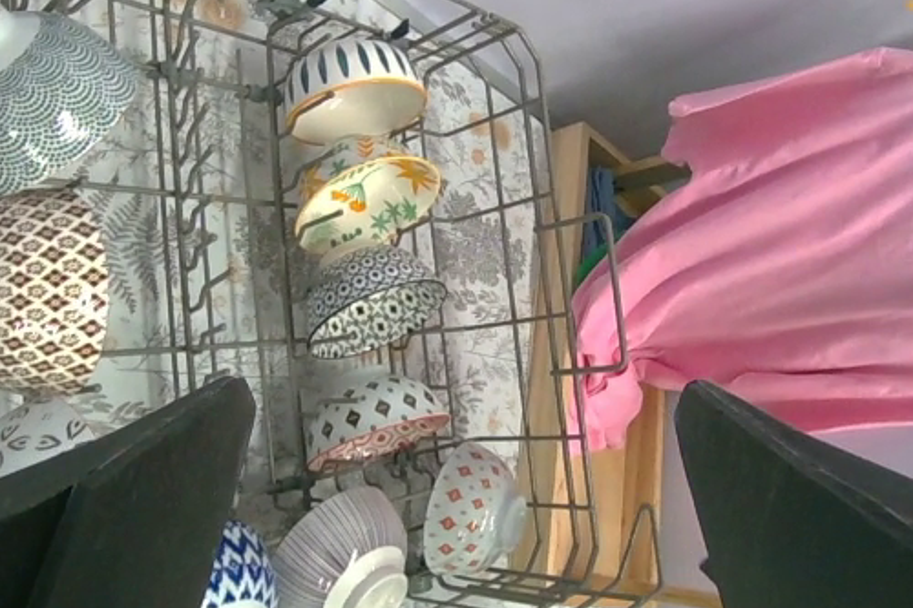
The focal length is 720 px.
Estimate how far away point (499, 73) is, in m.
0.862
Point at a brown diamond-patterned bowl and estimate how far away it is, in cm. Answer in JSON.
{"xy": [46, 274], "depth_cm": 33.4}
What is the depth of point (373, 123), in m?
0.563
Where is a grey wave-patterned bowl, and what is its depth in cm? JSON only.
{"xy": [42, 86], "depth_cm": 33.9}
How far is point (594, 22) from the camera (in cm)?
78.2
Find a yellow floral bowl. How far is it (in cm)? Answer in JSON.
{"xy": [371, 188], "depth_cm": 53.2}
